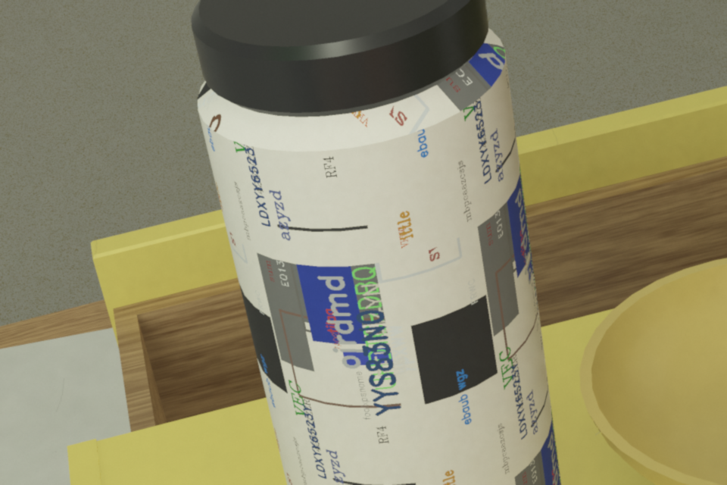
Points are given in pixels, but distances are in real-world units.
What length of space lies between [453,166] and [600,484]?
0.437 feet

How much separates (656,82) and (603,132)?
233.9cm

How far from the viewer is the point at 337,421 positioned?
14.12 inches

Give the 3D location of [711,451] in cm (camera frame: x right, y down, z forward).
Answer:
(8.8, 5.3, 42.8)

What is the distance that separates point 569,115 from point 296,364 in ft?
8.299

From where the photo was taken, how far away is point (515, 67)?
9.956 feet

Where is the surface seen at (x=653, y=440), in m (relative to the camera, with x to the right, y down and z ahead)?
(0.074, 0.051, 0.431)

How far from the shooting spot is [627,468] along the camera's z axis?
434mm

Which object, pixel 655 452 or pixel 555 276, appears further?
pixel 555 276

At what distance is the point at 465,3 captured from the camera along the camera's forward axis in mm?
325

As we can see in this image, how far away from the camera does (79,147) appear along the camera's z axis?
3046mm

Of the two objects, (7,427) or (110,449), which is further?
(7,427)

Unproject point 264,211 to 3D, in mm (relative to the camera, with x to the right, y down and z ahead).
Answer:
(-20, -6, 336)

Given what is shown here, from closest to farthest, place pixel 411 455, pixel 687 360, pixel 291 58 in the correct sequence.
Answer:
pixel 291 58
pixel 411 455
pixel 687 360

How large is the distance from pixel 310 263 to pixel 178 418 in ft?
0.977

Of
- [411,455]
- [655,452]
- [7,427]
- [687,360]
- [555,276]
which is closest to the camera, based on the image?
[411,455]

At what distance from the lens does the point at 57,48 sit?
345.1 cm

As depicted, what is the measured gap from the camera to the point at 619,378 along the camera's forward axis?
1.452 ft

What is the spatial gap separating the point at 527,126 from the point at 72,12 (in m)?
1.214

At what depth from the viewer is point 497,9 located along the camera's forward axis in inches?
128.45

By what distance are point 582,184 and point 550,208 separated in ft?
0.052

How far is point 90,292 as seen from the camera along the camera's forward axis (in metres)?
2.609
